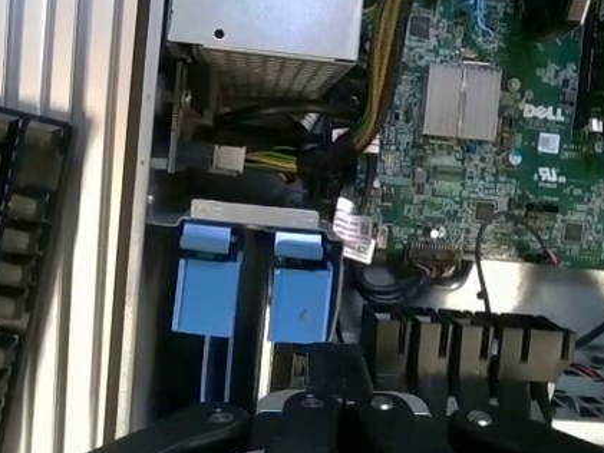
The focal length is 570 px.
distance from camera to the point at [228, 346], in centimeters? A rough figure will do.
roughly 24 centimeters

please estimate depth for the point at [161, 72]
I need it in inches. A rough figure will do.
roughly 7 inches

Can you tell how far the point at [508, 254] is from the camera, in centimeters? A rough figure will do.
roughly 35 centimeters

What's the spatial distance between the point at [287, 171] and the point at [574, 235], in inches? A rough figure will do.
roughly 8 inches

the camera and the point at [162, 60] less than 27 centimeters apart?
yes

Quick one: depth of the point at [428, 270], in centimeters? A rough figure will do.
roughly 34 centimeters

